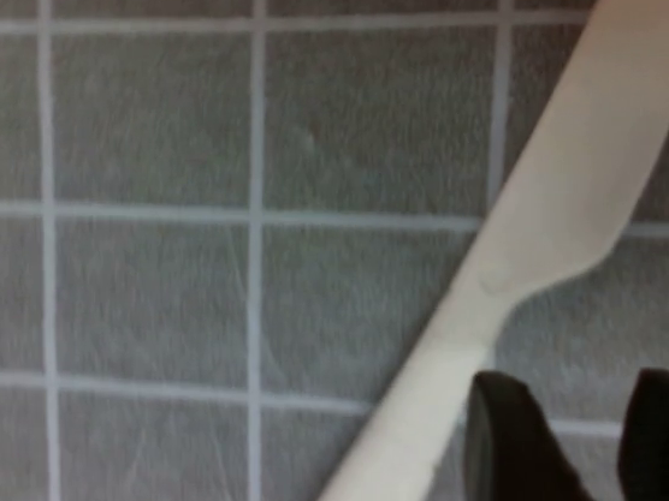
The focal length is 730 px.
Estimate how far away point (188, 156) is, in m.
0.16
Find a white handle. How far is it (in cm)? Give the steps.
Position in the image: (389, 465)
Opposite edges: (391, 388), (454, 427)
Size in the image = √((454 - 391)² + (427 - 388)²) = 74 px
True size ≈ 1.6 cm
Distance from the camera = focal length · true size / size in the image = 730 · 1.6 / 74 = 15.8 cm
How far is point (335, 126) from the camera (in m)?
0.16
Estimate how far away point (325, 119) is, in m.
0.16
